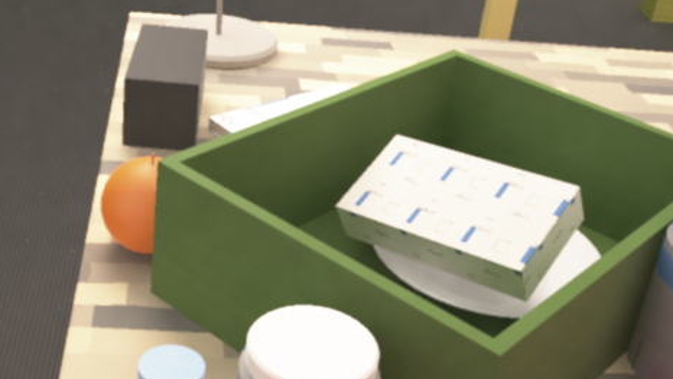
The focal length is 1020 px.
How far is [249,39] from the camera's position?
1278mm

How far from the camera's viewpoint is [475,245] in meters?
0.798

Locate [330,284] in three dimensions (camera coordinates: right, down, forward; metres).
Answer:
(-0.004, 0.062, 0.680)

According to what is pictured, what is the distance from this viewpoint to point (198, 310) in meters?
0.782

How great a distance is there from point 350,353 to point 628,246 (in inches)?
9.58

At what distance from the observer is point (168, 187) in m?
0.760

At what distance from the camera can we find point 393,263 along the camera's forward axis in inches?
33.84

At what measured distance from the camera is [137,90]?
3.276 feet

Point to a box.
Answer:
(165, 87)

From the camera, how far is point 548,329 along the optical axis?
2.150ft

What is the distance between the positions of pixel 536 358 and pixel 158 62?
1.769 ft

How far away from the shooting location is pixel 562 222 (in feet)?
2.643

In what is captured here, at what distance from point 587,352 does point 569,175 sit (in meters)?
0.281

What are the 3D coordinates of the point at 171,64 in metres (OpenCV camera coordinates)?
(-0.169, -0.128, 1.035)

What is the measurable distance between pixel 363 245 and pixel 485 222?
14.1 cm
